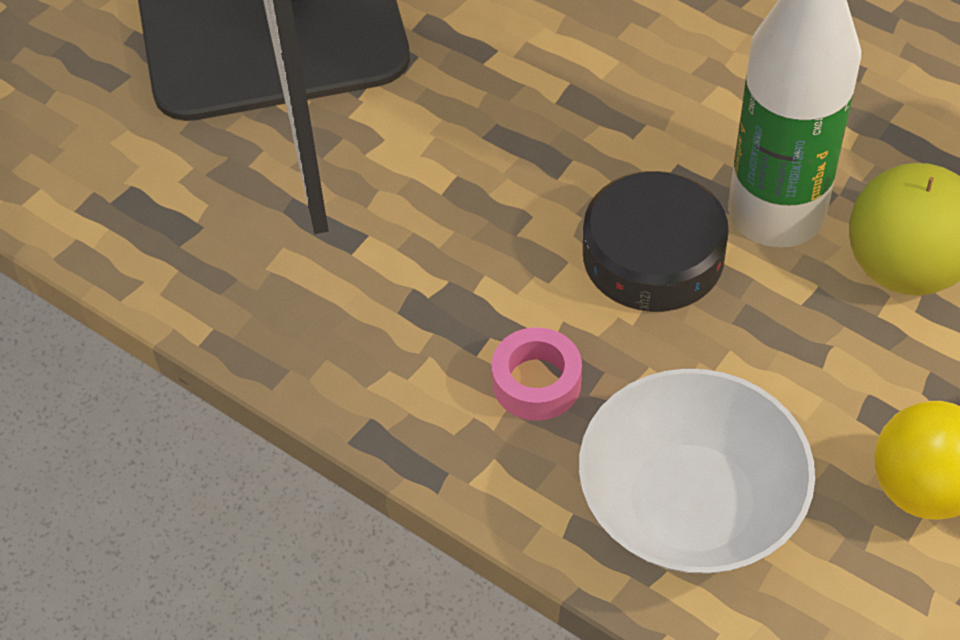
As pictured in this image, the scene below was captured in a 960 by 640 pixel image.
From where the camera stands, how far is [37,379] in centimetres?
212.1

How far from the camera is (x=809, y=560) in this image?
91.7 cm

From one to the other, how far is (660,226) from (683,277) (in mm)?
37

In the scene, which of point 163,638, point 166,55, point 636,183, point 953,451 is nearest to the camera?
point 953,451

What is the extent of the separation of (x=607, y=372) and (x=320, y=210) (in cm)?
19.6

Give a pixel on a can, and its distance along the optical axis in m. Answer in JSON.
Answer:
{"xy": [654, 241], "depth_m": 0.999}

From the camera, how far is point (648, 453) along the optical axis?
0.951m

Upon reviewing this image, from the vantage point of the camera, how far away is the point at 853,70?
36.61 inches

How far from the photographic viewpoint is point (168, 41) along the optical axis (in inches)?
44.79

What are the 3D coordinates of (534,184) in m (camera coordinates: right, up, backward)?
(0.034, 0.084, -1.071)

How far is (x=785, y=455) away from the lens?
0.928m

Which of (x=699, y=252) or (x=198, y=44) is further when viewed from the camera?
(x=198, y=44)

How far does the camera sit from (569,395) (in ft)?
3.166

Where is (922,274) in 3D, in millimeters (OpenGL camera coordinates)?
(250, 26, -971)

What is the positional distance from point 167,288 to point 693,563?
1.176 feet

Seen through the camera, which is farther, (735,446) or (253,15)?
(253,15)

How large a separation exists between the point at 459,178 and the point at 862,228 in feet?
0.827

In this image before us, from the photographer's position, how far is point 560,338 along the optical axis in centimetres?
98.1
